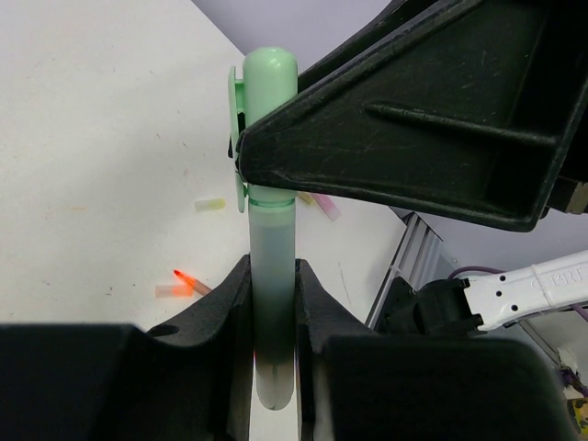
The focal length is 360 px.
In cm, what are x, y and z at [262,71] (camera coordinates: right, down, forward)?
(-0.8, -3.8, 9.0)

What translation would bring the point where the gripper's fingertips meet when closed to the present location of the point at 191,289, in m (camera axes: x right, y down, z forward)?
(-0.111, 0.060, 0.266)

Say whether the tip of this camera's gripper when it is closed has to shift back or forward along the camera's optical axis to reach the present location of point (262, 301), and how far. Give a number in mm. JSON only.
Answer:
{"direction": "back", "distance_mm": 51}

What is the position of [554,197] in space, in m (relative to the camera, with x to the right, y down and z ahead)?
(0.075, -0.007, 0.102)

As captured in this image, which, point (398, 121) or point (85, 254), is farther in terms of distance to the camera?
point (85, 254)

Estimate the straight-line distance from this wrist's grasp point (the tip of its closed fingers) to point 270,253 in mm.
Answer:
44

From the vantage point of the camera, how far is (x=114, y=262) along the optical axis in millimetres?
382

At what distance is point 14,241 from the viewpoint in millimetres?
339

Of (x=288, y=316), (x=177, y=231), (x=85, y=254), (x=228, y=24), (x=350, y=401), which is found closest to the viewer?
(x=350, y=401)

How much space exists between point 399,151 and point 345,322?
46 mm

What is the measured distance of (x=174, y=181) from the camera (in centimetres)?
47.0

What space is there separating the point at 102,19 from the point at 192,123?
0.203 meters

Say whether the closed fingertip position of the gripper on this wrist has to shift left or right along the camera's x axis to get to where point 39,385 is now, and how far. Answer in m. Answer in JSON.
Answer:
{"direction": "left", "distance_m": 0.017}

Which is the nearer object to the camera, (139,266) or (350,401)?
(350,401)

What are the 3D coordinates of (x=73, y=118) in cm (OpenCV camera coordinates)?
(-26.5, -12.7, 43.1)

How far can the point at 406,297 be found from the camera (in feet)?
1.991

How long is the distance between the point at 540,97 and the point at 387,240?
23.53 inches

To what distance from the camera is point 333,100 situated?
0.088 m

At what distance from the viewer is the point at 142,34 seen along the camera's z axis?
56.1cm

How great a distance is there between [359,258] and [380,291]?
0.213 ft

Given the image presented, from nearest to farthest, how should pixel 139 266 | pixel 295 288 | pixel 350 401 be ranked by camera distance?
pixel 350 401 → pixel 295 288 → pixel 139 266

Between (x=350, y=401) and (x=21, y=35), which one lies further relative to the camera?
(x=21, y=35)

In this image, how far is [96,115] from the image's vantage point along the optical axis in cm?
44.9

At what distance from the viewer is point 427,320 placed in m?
0.468

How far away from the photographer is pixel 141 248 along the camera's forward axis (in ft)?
1.331

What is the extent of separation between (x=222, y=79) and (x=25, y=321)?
467 mm
